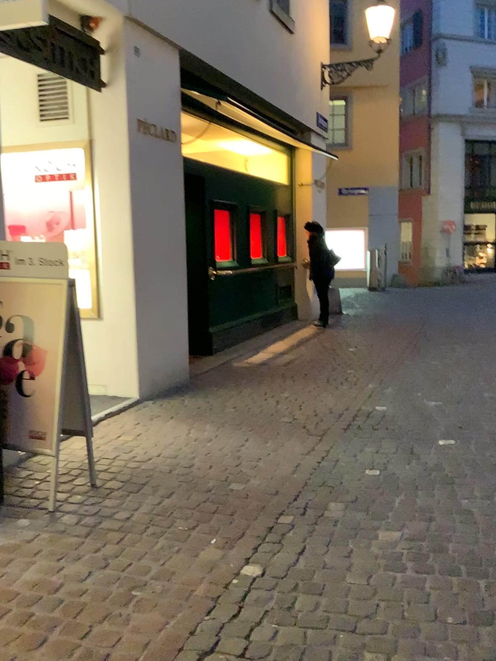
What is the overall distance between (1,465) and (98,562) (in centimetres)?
104

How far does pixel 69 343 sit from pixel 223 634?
5.86 ft

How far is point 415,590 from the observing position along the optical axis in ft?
8.09

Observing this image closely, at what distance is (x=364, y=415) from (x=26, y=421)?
2443 millimetres

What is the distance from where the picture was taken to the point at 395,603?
94.4 inches

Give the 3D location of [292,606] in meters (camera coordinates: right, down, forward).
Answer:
(0.16, 0.99, 2.44)

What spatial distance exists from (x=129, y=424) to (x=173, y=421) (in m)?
0.31

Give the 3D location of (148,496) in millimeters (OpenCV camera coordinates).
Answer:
(-516, 859, 3474)

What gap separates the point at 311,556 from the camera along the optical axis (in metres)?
2.80

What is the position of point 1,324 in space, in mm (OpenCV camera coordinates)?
(-1288, -33, 3461)

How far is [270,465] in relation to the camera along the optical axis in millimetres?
3943

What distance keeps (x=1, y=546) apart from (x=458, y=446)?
262 centimetres

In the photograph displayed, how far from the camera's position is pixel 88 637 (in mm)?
2305

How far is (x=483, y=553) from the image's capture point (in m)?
2.70

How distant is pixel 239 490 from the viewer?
3559 mm

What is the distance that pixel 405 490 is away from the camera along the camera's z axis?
3.43 meters

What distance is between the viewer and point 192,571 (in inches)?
107
